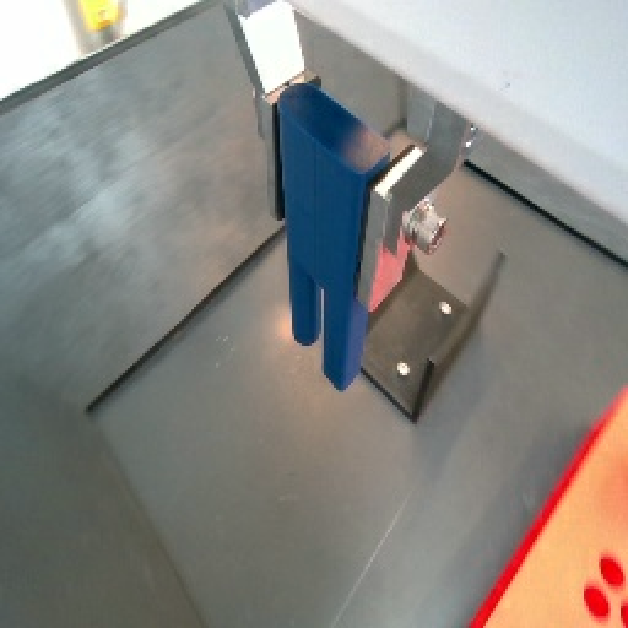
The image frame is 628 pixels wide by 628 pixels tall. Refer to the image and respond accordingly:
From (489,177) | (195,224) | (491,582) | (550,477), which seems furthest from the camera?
(489,177)

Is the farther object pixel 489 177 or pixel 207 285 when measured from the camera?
pixel 489 177

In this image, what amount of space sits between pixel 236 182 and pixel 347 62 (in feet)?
0.719

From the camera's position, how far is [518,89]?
0.214ft

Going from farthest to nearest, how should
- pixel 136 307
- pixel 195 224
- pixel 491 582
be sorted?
pixel 195 224 → pixel 136 307 → pixel 491 582

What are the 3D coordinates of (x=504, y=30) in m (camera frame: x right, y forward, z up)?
(0.034, 0.065, 0.037)

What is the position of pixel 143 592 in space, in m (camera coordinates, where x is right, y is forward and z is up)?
(-0.112, 0.261, -0.142)

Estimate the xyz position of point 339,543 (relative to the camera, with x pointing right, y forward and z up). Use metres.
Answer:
(0.026, 0.302, -0.134)

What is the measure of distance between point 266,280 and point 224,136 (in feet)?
0.427

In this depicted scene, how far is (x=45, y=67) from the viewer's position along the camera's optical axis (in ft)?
1.338

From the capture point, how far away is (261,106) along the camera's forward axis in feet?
0.424

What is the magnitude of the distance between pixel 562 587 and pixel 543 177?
14.58 inches

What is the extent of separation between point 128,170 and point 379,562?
351mm

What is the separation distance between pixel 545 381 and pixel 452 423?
10.2cm

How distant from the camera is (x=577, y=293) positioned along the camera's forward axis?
1.364 ft

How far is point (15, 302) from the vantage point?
32.8 cm

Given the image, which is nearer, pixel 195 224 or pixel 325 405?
pixel 325 405

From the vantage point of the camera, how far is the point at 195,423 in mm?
353

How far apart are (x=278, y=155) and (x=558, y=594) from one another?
0.262 metres

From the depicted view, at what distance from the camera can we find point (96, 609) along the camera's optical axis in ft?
0.775

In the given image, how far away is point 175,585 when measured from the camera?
0.280 m

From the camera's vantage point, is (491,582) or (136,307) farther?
(136,307)

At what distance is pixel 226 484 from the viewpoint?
0.326 metres
